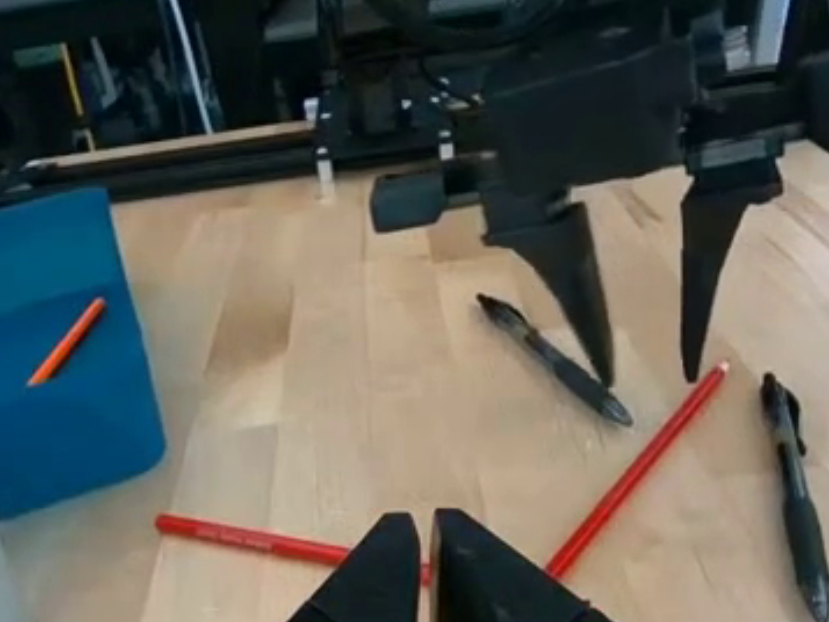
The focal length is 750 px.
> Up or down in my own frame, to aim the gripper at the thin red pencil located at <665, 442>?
Down.
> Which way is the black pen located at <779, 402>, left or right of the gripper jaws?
Right.
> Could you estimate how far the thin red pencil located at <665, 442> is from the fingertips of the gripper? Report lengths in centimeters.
About 26 cm.
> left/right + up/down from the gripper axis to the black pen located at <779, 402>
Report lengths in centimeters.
Right: 18 cm, down: 5 cm.
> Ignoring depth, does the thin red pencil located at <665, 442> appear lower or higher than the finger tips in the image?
Higher.
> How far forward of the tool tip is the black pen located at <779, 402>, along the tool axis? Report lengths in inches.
About 9 in.
